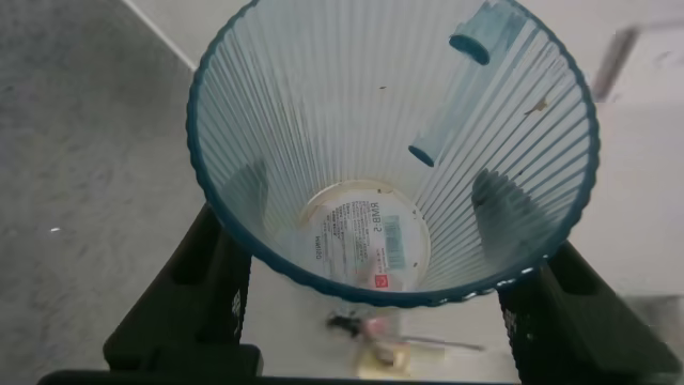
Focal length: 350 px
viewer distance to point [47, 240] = 23.8 centimetres
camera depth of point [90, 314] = 26.5 centimetres
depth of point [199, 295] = 7.5 centimetres
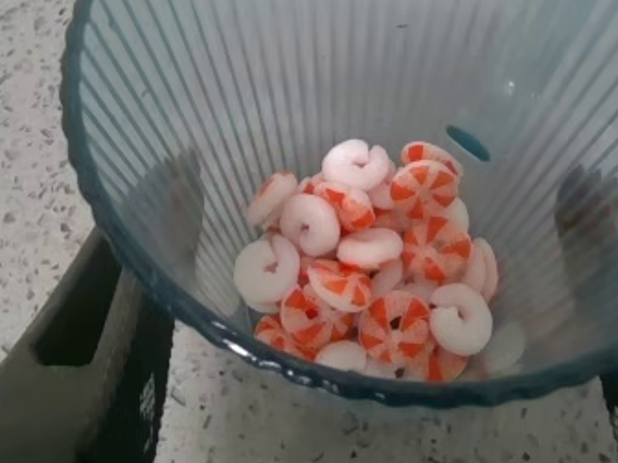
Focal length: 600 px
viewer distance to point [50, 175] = 18.7 centimetres
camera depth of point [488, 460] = 15.1 centimetres
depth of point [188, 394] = 15.9 centimetres
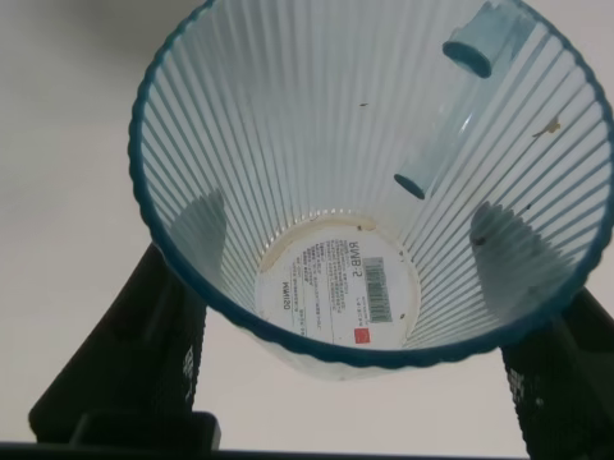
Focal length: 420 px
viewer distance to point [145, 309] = 8.4 centimetres
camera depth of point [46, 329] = 25.4 centimetres
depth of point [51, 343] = 25.6 centimetres
